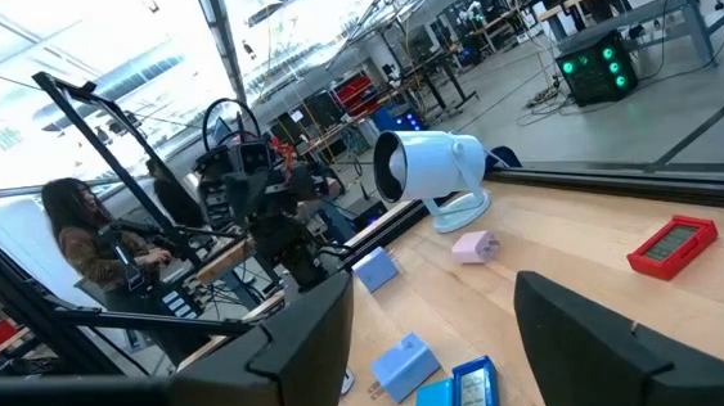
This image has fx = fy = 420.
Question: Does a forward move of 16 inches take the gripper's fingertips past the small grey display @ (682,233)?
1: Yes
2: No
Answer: 1

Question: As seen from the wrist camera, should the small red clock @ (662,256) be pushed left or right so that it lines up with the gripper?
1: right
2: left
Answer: 2

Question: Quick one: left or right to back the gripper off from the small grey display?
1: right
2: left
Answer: 2

